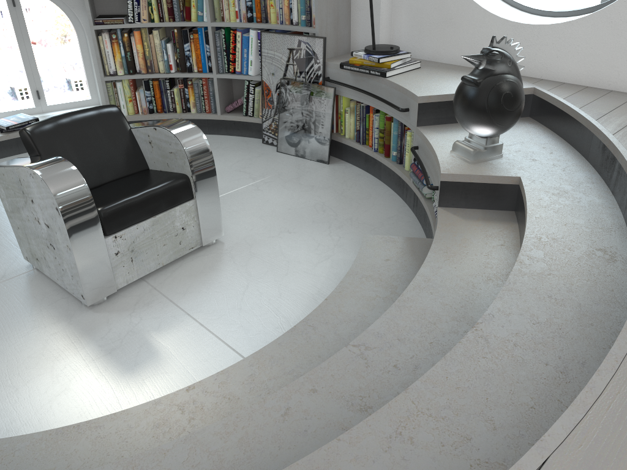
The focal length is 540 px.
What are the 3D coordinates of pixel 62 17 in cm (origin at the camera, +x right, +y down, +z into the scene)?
(-1256, -1006, 2712)

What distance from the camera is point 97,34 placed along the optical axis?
14.0 feet

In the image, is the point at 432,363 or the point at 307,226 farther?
the point at 307,226

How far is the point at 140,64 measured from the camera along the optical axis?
14.3ft

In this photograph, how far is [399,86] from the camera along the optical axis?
3.20 meters

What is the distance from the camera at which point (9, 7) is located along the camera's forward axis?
4258mm

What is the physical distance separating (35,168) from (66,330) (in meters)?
0.71

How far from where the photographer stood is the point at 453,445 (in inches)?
46.5

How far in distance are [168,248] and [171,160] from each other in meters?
0.45

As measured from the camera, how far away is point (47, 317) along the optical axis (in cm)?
245

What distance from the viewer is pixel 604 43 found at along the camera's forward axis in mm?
2933

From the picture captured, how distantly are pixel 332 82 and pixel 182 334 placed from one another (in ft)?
7.00

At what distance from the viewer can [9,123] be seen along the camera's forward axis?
13.9ft

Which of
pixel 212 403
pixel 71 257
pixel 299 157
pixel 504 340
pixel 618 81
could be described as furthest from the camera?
pixel 299 157

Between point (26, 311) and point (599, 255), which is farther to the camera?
point (26, 311)

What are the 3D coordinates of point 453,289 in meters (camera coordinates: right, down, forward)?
(0.51, 0.26, 1.98)

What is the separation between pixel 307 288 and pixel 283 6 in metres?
2.31

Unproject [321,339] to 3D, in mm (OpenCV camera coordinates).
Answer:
(31, 450, 2012)

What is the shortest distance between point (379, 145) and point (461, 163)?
1109mm

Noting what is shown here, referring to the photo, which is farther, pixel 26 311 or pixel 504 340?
pixel 26 311

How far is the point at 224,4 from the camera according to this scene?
411 centimetres

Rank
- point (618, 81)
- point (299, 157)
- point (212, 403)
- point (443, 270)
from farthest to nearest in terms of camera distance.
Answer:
point (299, 157) > point (618, 81) > point (443, 270) > point (212, 403)

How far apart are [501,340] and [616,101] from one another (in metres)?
1.93
